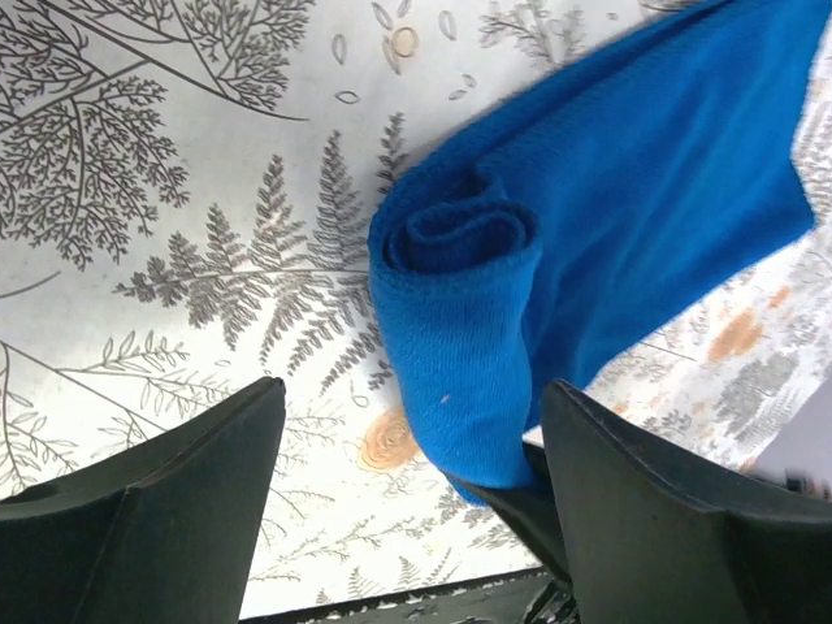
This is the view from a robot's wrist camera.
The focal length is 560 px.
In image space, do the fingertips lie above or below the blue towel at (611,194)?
below
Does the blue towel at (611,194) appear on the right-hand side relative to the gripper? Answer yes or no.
yes
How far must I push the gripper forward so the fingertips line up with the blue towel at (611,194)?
roughly 93 mm
